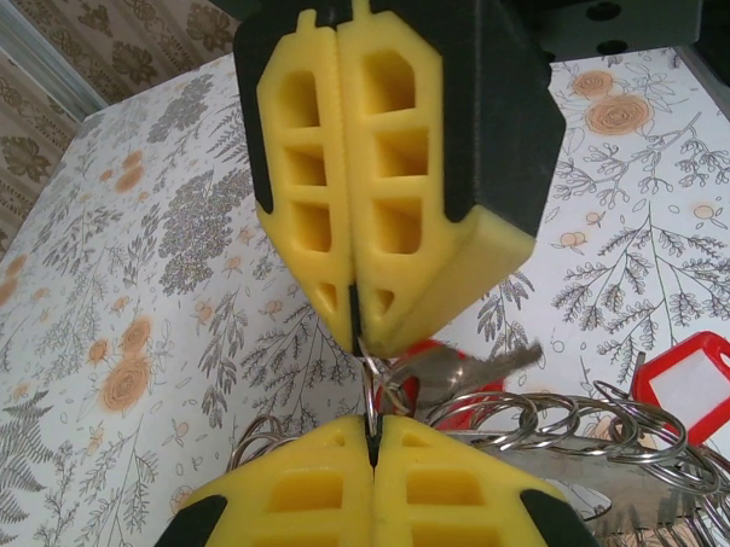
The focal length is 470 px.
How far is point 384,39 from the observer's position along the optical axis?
0.244 feet

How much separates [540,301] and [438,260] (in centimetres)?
20.2

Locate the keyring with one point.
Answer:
(554, 411)

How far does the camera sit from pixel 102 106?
76.0 cm

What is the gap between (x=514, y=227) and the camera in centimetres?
8.6

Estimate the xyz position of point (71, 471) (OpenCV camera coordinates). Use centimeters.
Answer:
(-20.3, 13.7, 32.4)

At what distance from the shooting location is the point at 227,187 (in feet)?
1.469

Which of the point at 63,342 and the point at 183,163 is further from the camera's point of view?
the point at 183,163

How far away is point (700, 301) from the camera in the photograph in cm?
22.9

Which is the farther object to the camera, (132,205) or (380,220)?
(132,205)

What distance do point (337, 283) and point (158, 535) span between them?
0.850 feet

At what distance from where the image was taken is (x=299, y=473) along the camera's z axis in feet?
0.235

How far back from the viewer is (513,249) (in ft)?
0.290

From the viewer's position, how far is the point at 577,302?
0.828 ft

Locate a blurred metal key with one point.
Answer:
[481, 367]

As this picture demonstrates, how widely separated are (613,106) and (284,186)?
1.008 feet

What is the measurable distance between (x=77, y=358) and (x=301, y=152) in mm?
388

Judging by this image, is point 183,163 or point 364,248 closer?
point 364,248

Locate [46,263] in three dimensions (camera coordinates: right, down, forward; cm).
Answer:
(-34.4, -1.0, 50.4)
